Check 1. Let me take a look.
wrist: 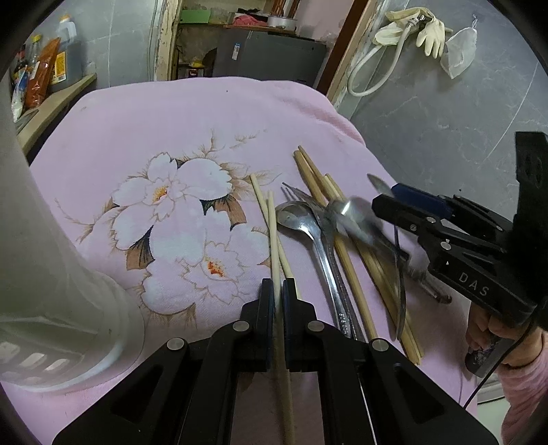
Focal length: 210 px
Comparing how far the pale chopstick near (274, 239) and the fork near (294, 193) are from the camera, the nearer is the pale chopstick.
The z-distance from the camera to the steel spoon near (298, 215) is 0.160 m.
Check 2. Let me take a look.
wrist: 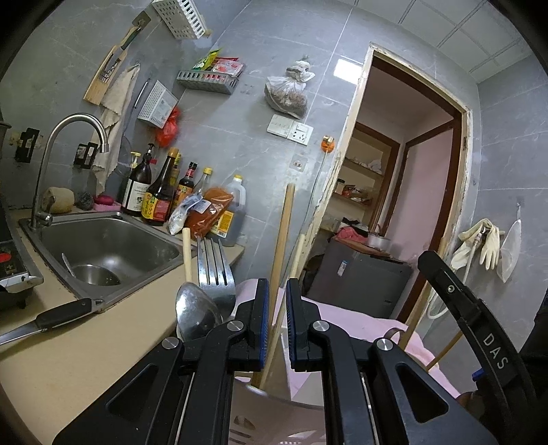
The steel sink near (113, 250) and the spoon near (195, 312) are 0.638 m apart.
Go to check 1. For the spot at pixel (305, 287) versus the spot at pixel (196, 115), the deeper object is the spot at pixel (196, 115).
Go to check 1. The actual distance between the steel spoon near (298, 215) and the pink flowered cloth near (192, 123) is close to 0.164 m.
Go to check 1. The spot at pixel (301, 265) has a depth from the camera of 0.144 m.
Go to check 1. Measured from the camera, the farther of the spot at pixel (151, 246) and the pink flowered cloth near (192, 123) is the pink flowered cloth near (192, 123).
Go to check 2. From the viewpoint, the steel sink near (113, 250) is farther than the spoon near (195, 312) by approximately 0.423 m.
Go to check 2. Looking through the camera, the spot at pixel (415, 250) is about 1.302 m away.
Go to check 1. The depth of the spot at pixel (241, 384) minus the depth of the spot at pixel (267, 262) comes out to -0.051 m.
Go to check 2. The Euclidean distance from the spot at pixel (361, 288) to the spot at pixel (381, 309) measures 0.260 m.
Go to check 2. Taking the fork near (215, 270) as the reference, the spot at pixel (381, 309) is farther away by 1.112 m.
